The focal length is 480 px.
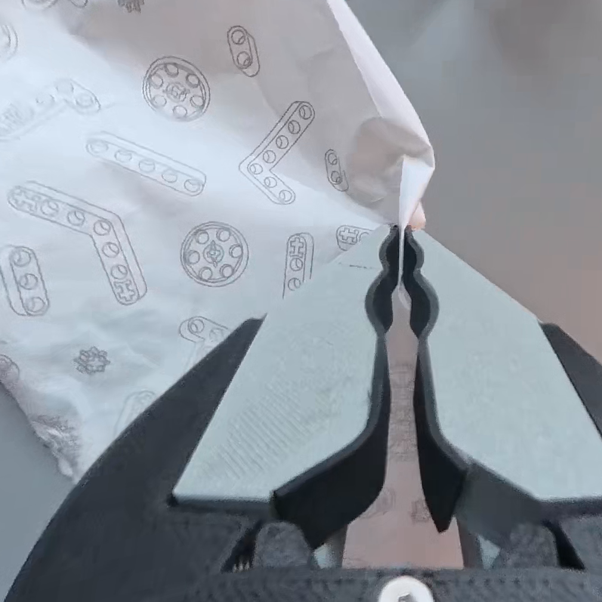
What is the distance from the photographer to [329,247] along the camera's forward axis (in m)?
0.144

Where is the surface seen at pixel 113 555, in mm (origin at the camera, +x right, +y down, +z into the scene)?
(-21, 30, 65)

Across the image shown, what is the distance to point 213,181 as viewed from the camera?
5.89 inches

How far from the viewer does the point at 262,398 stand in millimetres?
83

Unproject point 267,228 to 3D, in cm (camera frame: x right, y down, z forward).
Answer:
(-0.8, -2.2, 14.7)

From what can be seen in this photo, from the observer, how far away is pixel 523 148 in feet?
0.766

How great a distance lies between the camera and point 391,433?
0.592ft

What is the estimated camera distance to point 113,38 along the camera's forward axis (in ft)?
0.515

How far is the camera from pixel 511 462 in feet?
0.214

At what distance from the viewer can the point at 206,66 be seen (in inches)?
6.03

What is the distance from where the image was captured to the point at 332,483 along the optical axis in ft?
0.230
